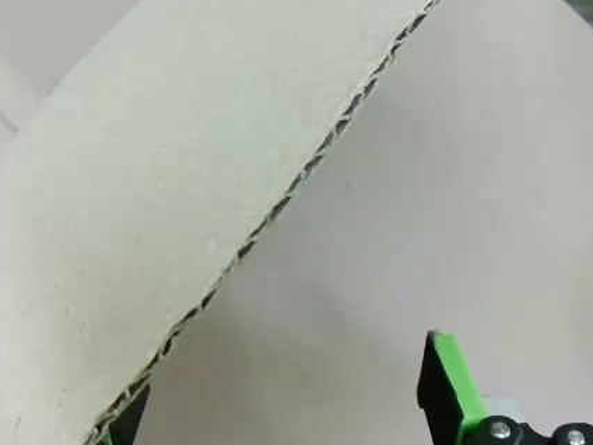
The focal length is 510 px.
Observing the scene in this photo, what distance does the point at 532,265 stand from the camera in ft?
0.936

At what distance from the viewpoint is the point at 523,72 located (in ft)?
0.990

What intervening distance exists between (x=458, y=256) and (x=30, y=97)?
0.252m

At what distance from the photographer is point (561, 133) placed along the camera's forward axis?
0.302 meters

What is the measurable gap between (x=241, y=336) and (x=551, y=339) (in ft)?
0.622

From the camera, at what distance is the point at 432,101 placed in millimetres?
285

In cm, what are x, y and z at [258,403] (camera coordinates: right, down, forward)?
(-1.8, 9.2, 24.7)

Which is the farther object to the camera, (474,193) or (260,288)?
(474,193)

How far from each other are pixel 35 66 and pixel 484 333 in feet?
0.963

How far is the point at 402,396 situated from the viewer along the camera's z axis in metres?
0.261

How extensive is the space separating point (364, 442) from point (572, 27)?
1.033ft

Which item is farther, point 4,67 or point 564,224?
point 564,224

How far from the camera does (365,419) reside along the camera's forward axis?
0.256 meters

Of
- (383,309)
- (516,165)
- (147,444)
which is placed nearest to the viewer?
(147,444)

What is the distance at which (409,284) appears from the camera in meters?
0.269

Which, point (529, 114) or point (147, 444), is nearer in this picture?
point (147, 444)

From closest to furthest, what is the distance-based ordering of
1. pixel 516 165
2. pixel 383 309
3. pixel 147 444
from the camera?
pixel 147 444
pixel 383 309
pixel 516 165

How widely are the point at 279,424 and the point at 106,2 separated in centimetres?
25.0

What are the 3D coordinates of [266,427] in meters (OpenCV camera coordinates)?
(-0.014, 0.105, 0.246)

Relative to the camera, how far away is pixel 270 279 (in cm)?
25.6

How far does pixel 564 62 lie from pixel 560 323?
177 millimetres

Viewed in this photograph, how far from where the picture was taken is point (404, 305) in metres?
0.267

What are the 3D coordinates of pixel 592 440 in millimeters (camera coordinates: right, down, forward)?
(62, 45, 86)
